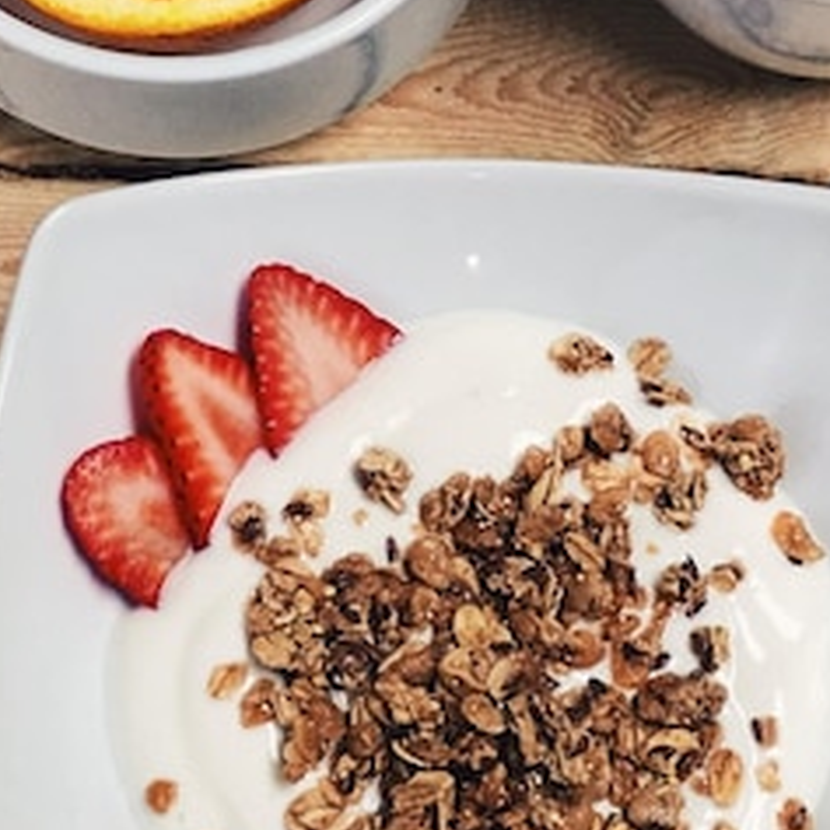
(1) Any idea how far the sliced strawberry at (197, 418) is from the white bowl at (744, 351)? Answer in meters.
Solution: 0.094 meters
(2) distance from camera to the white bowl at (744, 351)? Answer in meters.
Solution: 0.651 meters
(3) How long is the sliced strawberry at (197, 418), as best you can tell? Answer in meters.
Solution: 0.035 meters
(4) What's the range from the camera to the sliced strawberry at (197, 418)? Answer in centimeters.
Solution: 63.5 centimeters
